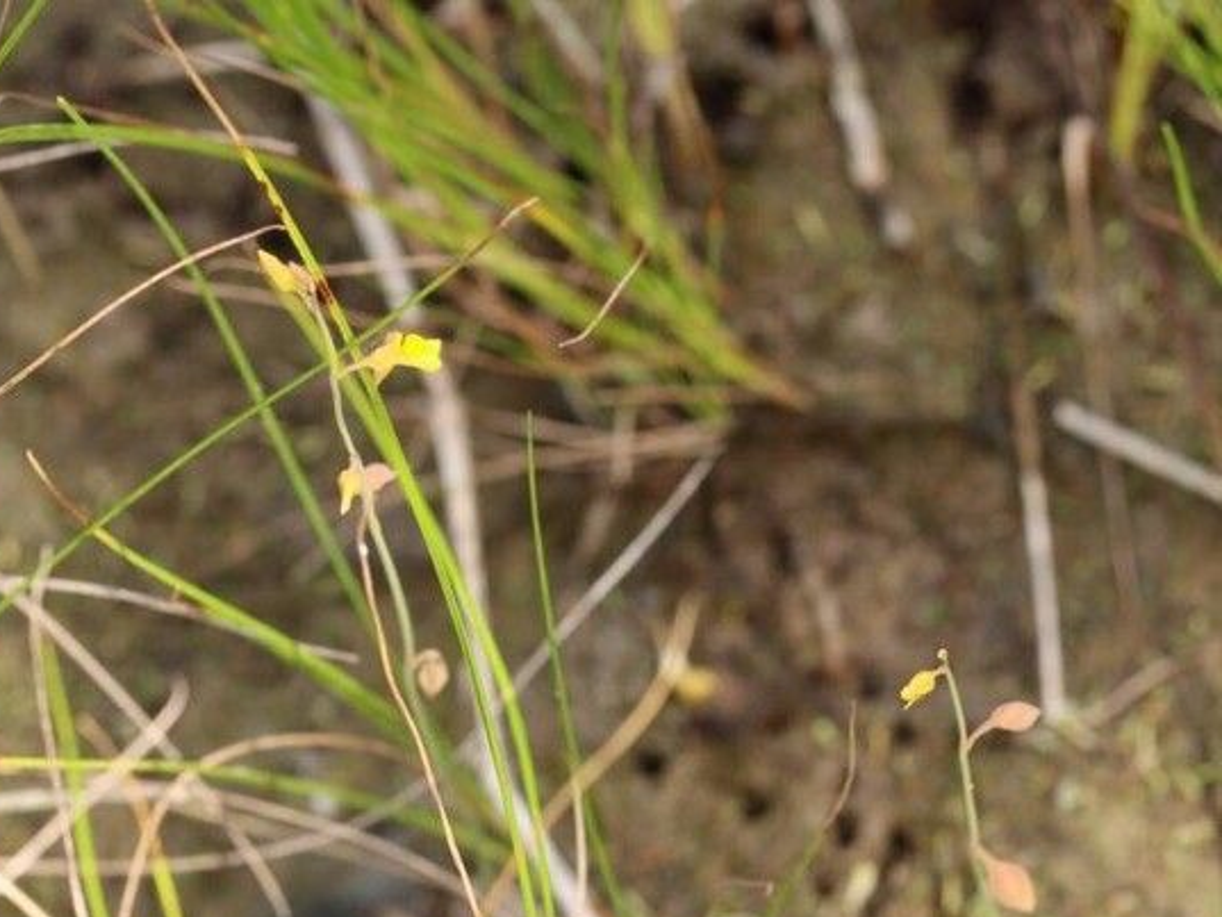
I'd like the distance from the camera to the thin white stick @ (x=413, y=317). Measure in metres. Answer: 0.280 m
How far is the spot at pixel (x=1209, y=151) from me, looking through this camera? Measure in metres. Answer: 0.273 m
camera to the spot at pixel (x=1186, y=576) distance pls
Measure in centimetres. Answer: 26.4 cm
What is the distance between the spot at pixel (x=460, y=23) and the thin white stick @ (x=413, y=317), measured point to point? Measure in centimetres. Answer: 3.2 cm
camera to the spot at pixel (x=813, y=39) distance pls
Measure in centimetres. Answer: 28.3 cm
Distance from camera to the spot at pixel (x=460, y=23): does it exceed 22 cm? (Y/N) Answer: Y
